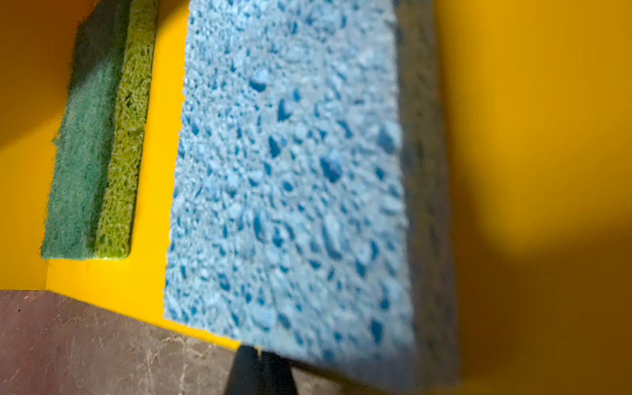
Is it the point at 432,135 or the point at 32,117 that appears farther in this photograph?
the point at 32,117

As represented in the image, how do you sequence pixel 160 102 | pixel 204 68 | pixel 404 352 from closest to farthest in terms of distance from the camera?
1. pixel 404 352
2. pixel 204 68
3. pixel 160 102

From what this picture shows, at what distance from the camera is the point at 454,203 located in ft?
0.252

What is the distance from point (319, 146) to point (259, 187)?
0.019 m

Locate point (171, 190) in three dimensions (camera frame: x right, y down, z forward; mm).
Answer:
(-51, -3, 153)

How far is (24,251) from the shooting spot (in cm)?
25.3

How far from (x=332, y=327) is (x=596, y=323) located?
3.4cm

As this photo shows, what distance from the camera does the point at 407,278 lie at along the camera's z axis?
0.067 m

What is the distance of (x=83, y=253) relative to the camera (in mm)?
158

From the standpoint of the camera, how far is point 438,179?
0.075 meters

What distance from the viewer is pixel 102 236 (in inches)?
6.42

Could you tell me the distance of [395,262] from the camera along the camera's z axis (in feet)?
0.224

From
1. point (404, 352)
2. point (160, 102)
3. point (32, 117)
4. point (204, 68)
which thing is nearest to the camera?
point (404, 352)

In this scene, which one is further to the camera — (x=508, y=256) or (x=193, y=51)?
(x=193, y=51)

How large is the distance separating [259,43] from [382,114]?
41mm

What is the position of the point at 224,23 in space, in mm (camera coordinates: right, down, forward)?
(-24, -43, 111)

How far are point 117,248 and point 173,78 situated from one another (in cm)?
6.4

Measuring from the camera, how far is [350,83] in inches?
3.02

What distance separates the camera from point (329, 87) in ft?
0.264

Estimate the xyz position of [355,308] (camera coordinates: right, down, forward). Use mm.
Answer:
(5, 15, 73)

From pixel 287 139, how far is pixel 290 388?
41 mm

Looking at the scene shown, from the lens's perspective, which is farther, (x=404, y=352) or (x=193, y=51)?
(x=193, y=51)
